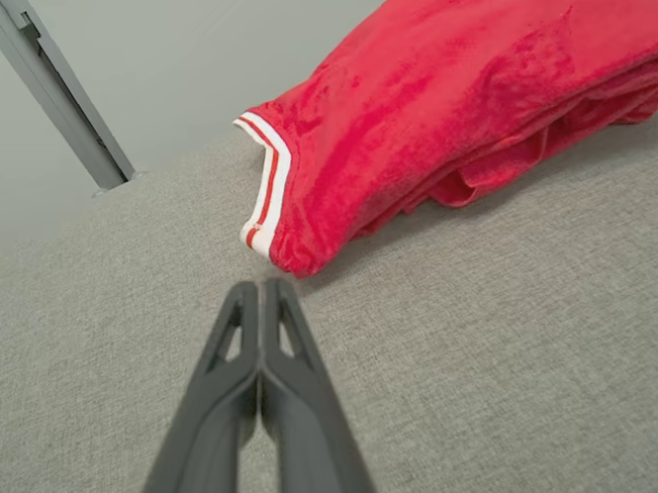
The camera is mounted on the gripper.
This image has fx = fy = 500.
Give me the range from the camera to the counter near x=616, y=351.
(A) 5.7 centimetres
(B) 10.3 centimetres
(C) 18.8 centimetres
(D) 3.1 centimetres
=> C
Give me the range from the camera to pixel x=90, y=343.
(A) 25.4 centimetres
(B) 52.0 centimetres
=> A
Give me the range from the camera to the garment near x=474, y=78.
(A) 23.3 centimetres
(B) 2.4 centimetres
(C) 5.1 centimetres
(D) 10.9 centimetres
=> A
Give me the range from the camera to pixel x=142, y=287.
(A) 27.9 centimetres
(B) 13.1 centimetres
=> A
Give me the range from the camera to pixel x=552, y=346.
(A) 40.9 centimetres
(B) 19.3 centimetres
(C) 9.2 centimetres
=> B
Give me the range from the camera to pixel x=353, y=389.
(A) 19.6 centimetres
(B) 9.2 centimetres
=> A
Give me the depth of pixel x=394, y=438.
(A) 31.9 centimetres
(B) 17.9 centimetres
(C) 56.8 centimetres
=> B
